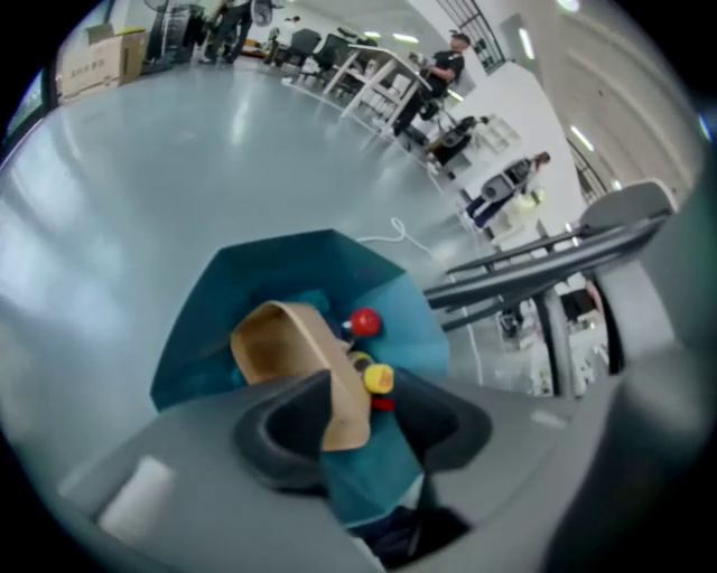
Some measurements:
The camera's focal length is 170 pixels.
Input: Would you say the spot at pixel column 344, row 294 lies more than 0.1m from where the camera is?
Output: Yep.
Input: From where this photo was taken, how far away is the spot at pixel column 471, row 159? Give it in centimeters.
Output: Approximately 263.5cm.
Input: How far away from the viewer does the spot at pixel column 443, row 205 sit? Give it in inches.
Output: Approximately 59.0in.
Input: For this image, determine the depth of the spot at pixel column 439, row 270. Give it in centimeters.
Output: Approximately 83.4cm.
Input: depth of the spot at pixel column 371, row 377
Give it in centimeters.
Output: Approximately 16.7cm.
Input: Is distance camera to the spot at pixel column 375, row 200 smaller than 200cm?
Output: Yep.
